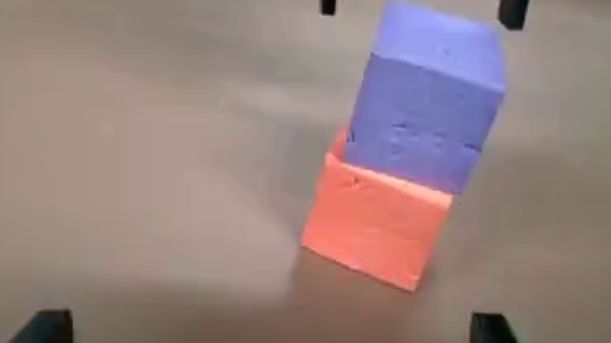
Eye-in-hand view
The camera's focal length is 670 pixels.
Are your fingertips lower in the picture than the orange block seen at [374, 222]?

yep

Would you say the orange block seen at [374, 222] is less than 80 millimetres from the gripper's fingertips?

nope

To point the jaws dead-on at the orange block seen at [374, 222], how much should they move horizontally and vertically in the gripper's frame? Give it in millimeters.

36 right, 28 down

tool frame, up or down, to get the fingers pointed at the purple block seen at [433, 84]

up

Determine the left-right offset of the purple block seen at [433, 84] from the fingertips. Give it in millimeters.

58 right

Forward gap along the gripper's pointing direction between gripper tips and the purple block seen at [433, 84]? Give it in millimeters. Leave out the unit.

138

